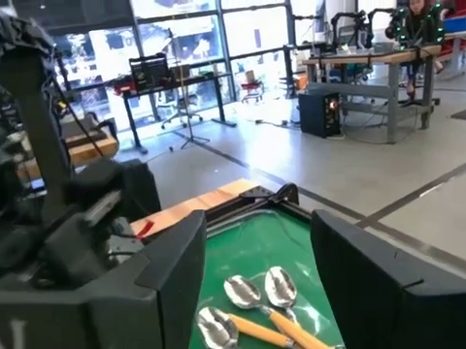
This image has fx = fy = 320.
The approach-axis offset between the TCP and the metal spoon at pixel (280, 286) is 270 mm.
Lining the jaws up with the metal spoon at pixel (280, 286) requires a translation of 53 mm right and 255 mm down.
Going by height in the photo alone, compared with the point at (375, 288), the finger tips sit higher.
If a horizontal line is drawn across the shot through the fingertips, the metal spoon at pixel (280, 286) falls below it.
